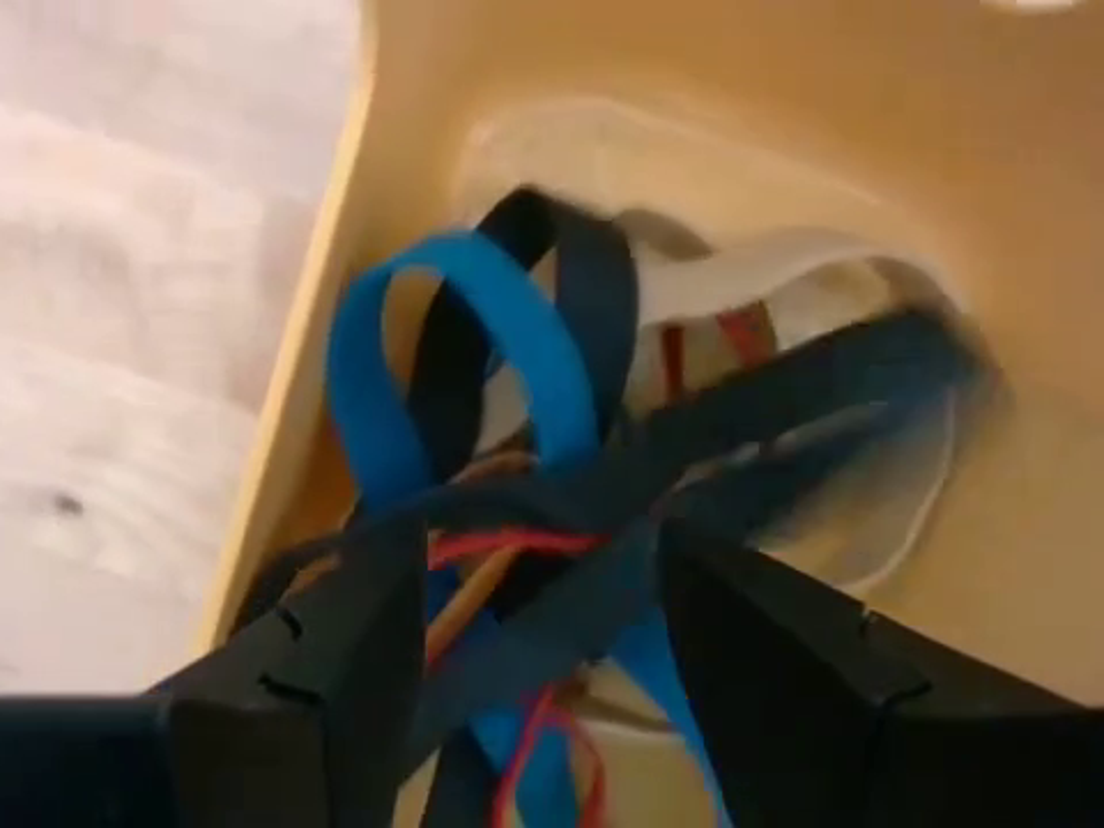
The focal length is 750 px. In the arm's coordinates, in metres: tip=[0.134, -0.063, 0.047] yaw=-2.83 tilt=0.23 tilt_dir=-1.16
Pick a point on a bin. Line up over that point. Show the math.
Bin: at (967, 129)
Spot straight below the gripper: (532, 511)
Offset right in the picture ≈ 0.074 m
Offset up in the picture ≈ 0.066 m
Picture right, in the arm's axes = (cos(yaw), sin(yaw)) = (cos(-2.83), sin(-2.83)) = (-0.952, -0.307)
Picture up, in the arm's axes = (-sin(yaw), cos(yaw)) = (0.307, -0.952)
Move = offset right × picture right + offset up × picture up = 0.074 × (-0.952, -0.307) + 0.066 × (0.307, -0.952) = (-0.050, -0.086) m
New position = tip + move = (0.134, -0.063) + (-0.050, -0.086) = (0.084, -0.149) m
Length of the move = √((-0.050)² + (-0.086)²) = 0.099 m
Lined up before moving (within 0.02 m)? 0.099 ≥ 0.02, so no
